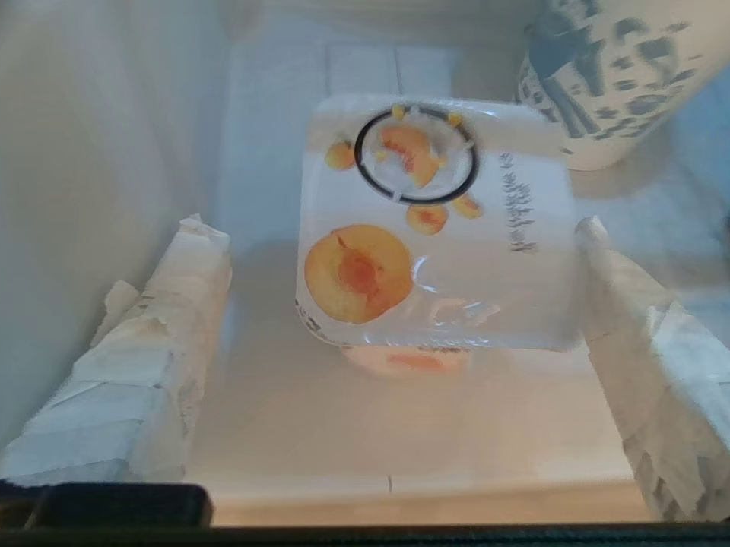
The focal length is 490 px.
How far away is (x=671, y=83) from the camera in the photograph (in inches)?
5.67

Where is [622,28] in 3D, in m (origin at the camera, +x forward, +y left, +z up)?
(0.134, -0.070, 0.067)

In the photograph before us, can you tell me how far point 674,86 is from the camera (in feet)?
0.477

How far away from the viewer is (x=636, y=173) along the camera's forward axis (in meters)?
0.191

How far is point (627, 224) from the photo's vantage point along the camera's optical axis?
18.6 cm

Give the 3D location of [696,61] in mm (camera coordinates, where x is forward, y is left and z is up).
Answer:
(137, -92, 59)

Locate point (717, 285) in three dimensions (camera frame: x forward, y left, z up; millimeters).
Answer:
(177, -126, -4)

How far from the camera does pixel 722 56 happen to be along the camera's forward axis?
0.454 ft

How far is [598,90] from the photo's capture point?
15.2 cm

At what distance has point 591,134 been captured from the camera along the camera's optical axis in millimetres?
168

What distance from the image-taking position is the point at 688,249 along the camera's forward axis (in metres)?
0.182

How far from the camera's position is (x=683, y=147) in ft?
0.626
